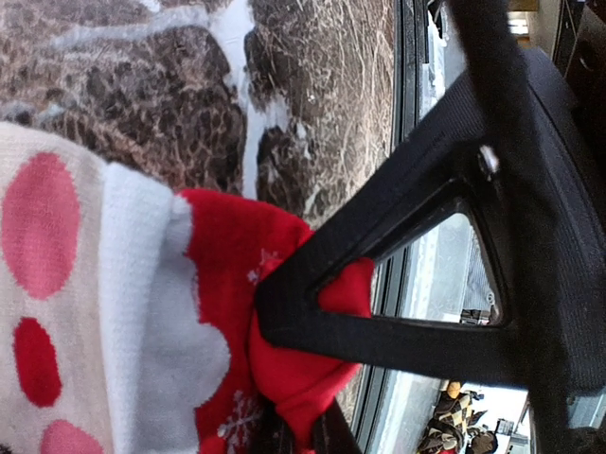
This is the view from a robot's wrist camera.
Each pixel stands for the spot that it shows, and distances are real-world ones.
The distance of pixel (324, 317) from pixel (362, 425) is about 16.1 centimeters.
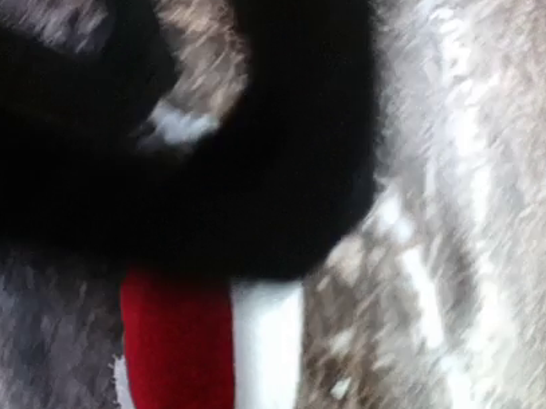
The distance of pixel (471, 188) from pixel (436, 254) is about 1.7 centimeters.
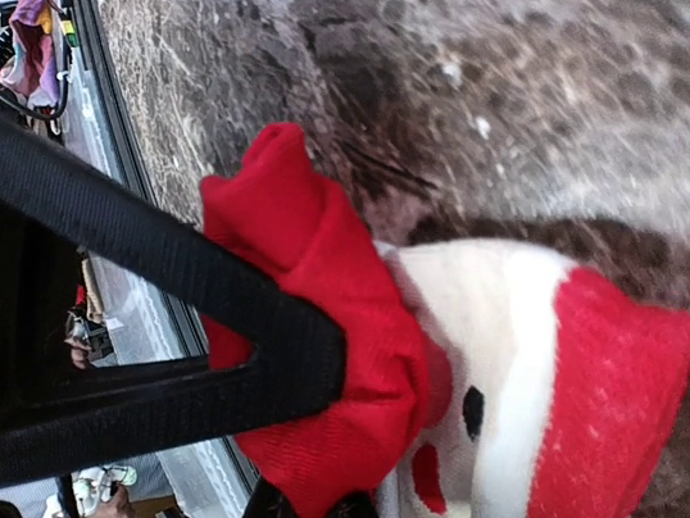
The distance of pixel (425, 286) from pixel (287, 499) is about 4.3 centimeters.
